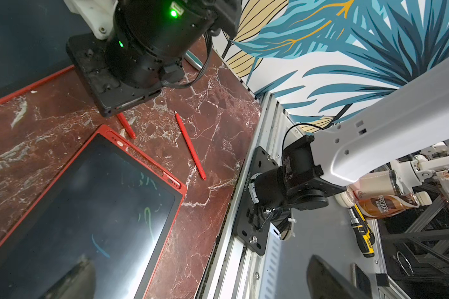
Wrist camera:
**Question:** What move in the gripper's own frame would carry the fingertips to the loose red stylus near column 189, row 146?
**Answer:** left 18 mm, then down 76 mm, then forward 253 mm

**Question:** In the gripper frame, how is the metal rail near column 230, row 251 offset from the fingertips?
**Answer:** right 46 mm, then down 201 mm, then forward 163 mm

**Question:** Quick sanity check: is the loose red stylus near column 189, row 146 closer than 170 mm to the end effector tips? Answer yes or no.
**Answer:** no

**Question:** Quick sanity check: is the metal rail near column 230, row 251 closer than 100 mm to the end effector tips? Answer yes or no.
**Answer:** no

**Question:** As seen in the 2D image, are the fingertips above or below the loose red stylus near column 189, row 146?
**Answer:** below

